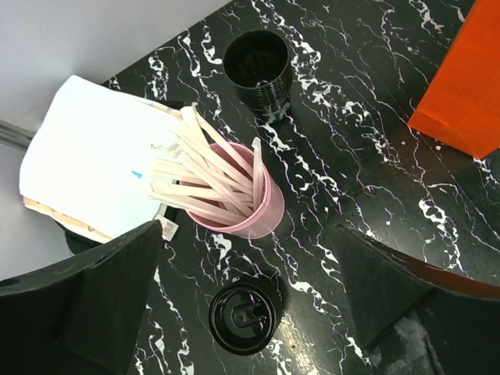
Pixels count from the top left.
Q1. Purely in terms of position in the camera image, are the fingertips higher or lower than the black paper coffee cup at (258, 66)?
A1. Lower

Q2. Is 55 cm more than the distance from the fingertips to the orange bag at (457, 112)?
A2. Yes

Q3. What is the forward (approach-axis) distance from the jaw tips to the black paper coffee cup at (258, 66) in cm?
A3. Around 36.2 cm

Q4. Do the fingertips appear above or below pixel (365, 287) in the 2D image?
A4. Above

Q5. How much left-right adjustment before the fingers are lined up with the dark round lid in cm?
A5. 0.8 cm to the left

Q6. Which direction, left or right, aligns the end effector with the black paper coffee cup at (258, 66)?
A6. Right

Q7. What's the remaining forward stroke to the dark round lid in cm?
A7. Around 4.4 cm

